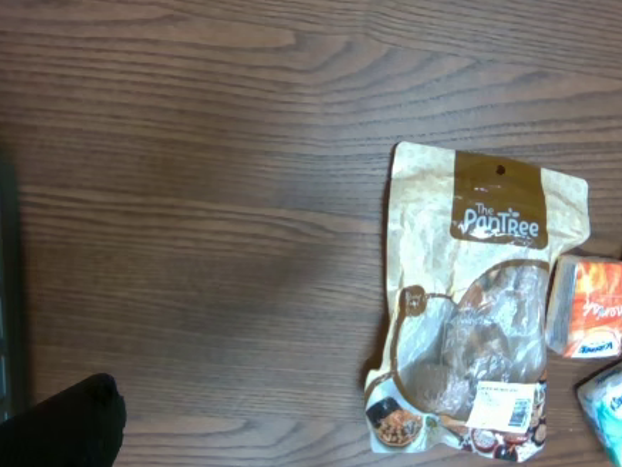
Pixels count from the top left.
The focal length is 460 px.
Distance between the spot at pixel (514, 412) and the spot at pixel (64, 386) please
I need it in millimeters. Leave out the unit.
328

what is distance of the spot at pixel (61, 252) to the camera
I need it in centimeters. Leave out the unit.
33.7

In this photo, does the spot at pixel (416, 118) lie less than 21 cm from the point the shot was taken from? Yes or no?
no

